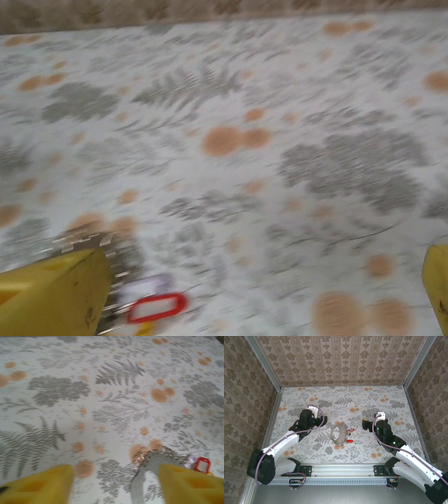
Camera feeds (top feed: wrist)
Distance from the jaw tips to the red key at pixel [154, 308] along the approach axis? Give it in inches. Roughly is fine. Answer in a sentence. Along the gripper's pointing direction, the red key at pixel [154, 308] lies ahead of the fingertips by 4 in.
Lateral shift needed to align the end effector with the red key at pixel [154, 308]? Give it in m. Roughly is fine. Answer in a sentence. The sideways correction needed to align the end effector with the red key at pixel [154, 308] is 0.09 m left.
